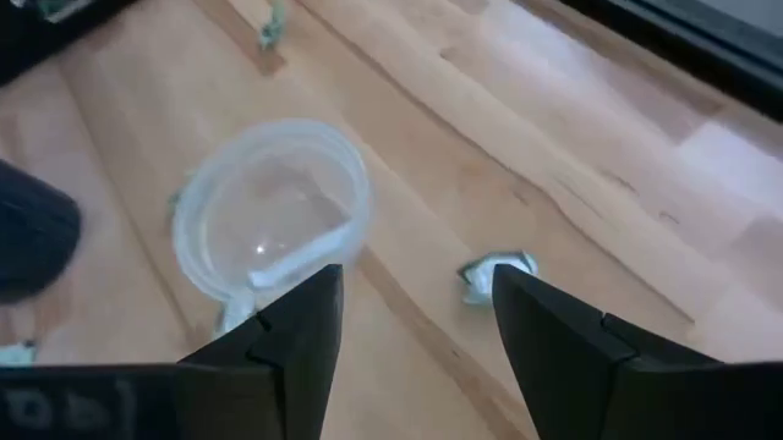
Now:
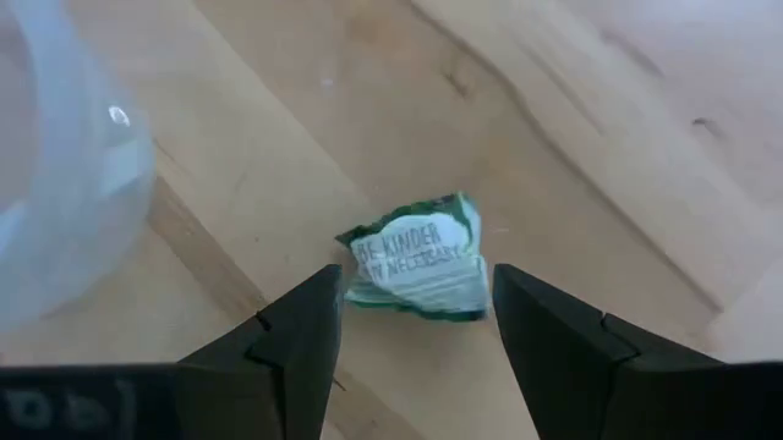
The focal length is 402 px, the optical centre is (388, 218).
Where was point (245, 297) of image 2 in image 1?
[407, 300]
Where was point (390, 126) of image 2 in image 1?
[485, 216]
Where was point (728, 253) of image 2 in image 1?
[695, 289]
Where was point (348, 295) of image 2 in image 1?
[465, 296]
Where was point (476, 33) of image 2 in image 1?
[529, 172]
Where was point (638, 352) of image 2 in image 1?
on the gripper
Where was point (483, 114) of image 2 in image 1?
[535, 211]
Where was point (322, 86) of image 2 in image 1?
[450, 197]
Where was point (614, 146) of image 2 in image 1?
[613, 227]
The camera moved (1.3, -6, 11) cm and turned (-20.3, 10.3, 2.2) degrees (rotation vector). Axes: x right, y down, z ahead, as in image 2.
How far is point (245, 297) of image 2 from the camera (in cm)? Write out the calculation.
In image 1: (407, 300)
Lens distortion: small
Without the rotation = (407, 300) rotated by (20.3, -10.3, -2.2) degrees = (334, 156)
Shift in y = 156 - 297 = -141 px
Pixels from centre = 156 - 218 = -62 px
Depth = (focal length * move down - pixels from centre * move ahead) / shift = (402 * (-6) - (-62) * 11) / (-141) = (-2412 - (-682)) / (-141) = -1730 / (-141) = 12.3 cm
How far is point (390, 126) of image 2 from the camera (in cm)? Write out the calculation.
In image 1: (485, 216)
Lens distortion: small
Without the rotation = (485, 216) rotated by (20.3, -10.3, -2.2) degrees = (411, 66)
Shift in y = 66 - 126 = -60 px
Pixels from centre = 66 - 218 = -152 px
Depth = (focal length * move down - pixels from centre * move ahead) / shift = (402 * (-6) - (-152) * 11) / (-60) = (-2412 - (-1672)) / (-60) = -740 / (-60) = 12.3 cm
